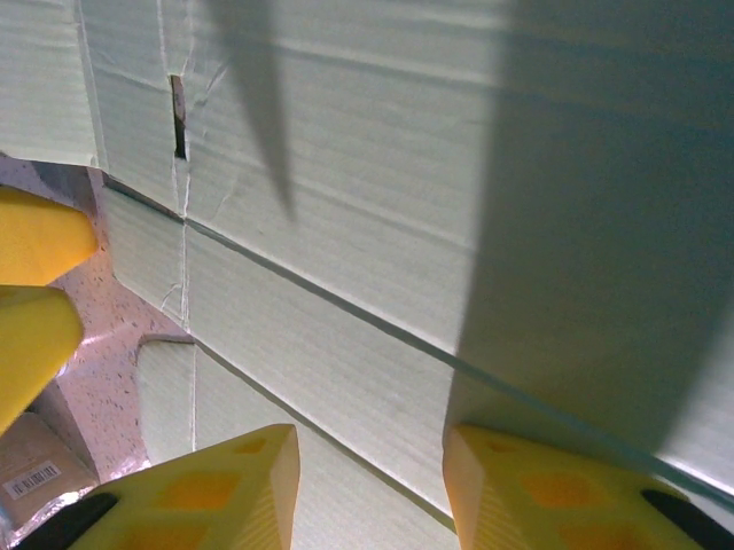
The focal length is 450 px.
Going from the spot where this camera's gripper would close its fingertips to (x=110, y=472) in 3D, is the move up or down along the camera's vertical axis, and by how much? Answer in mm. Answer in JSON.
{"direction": "down", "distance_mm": 68}

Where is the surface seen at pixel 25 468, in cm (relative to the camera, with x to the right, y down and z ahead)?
(-18.8, 10.3, 24.3)

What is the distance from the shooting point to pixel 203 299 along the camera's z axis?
0.13 meters

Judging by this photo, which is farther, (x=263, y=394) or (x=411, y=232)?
(x=263, y=394)

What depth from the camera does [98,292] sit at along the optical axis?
0.18m

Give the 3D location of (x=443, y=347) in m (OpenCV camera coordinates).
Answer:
(0.015, 0.013, 0.088)

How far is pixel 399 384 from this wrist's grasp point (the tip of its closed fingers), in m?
0.01

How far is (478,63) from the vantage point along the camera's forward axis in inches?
2.71

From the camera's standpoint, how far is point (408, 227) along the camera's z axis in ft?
0.28

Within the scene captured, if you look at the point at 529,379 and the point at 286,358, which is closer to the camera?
the point at 529,379

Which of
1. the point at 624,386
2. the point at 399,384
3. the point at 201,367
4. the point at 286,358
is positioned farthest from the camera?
the point at 201,367

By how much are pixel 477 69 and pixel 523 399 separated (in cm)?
5.7

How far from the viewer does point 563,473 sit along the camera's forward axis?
0.229ft

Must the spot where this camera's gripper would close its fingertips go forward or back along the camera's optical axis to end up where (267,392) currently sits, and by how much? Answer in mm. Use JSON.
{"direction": "forward", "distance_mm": 34}

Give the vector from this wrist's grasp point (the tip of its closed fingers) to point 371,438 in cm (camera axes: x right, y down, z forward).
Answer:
(-0.1, 0.3, 1.5)

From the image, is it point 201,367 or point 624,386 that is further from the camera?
point 201,367

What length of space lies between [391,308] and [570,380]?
3.6 centimetres

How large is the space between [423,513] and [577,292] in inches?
2.60

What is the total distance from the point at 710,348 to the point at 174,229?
0.420 feet

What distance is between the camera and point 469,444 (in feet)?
0.26

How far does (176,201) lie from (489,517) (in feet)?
0.36

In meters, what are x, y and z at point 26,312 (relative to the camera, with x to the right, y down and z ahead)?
(-0.073, 0.007, 0.095)

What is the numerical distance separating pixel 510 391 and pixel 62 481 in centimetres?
26.6

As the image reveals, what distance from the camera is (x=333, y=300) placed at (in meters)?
0.10

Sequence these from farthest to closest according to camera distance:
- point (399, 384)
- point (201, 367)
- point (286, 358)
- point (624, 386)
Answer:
1. point (201, 367)
2. point (286, 358)
3. point (399, 384)
4. point (624, 386)

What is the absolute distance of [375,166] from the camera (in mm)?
85

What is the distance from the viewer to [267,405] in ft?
0.42
